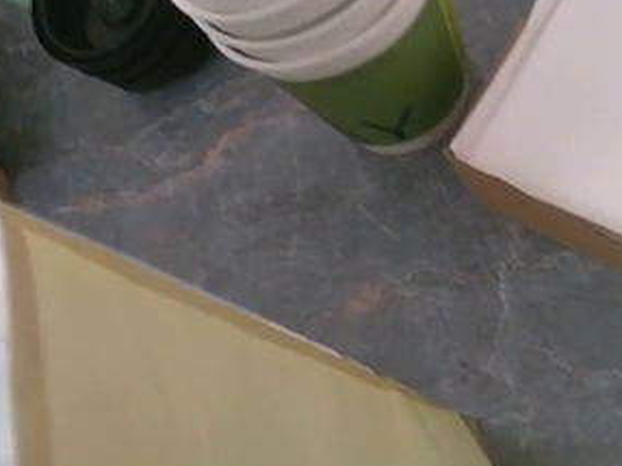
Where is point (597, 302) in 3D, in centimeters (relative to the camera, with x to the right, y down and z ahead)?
(10.9, 2.7, 33.4)

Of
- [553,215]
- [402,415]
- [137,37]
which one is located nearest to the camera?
[402,415]

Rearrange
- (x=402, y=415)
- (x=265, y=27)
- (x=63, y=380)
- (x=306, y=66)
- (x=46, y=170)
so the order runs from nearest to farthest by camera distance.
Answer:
1. (x=63, y=380)
2. (x=402, y=415)
3. (x=265, y=27)
4. (x=306, y=66)
5. (x=46, y=170)

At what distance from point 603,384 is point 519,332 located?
37 millimetres

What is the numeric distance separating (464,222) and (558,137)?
0.066 m

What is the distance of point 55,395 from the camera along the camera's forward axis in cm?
9.9

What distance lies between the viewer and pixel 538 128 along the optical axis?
0.314 m

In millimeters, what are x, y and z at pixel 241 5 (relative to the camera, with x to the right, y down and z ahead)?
(-21, -67, 255)

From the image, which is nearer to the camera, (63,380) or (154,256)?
(63,380)

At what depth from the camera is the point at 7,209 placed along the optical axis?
0.347ft

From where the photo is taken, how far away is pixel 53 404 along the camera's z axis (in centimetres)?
9.8

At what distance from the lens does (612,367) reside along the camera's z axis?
325mm

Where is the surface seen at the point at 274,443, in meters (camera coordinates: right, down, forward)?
(-0.007, 0.038, 0.150)

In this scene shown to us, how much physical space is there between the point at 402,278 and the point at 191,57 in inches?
6.24

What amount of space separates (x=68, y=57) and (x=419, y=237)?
0.630ft

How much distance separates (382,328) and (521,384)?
0.062m

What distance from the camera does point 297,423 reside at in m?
0.165

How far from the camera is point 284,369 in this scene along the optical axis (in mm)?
170

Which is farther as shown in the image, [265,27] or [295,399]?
[265,27]

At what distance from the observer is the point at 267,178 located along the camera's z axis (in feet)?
1.346

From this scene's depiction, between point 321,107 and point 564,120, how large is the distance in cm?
8.9

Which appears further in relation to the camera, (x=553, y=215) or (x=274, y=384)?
(x=553, y=215)

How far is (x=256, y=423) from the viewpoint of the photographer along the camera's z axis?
147mm
